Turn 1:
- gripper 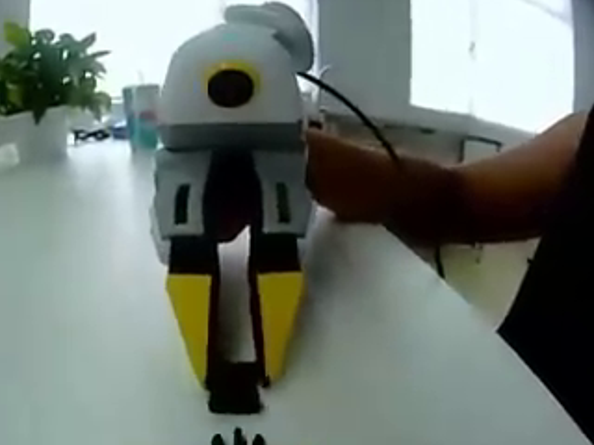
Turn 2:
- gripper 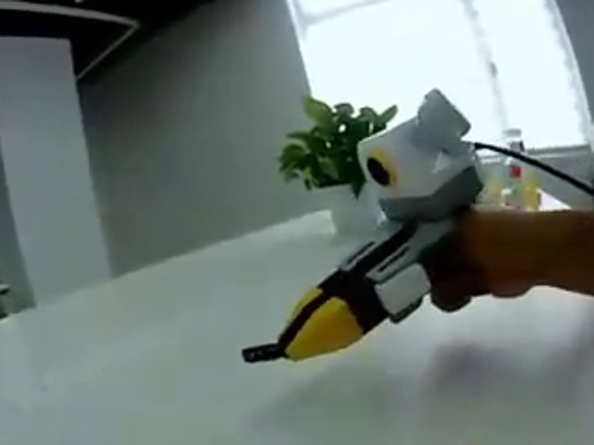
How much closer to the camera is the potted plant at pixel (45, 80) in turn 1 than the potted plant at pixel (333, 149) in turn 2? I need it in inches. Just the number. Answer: 11.7
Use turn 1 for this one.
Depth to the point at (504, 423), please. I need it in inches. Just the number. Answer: 5.7
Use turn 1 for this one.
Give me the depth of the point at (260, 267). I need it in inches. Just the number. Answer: 7.2
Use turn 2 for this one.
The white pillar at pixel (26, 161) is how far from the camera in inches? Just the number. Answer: 82.6
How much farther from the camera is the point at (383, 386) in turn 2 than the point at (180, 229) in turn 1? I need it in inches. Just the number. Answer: 2.6
